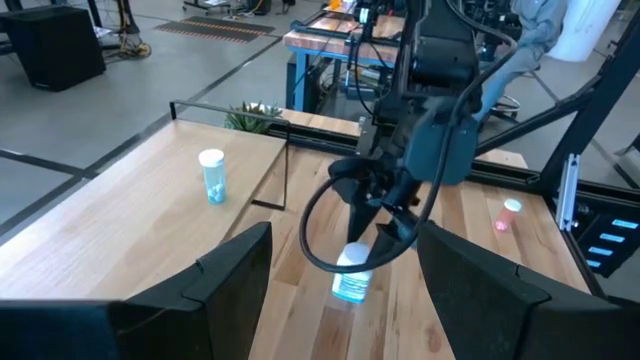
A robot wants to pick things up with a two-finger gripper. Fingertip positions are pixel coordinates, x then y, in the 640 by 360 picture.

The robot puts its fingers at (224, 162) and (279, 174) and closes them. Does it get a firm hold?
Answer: No

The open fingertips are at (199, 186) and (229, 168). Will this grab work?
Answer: Yes

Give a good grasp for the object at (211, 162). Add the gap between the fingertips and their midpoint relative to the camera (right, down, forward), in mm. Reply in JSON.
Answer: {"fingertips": [[192, 180], [235, 174]], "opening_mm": 47, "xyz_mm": [-124, -6, 373]}

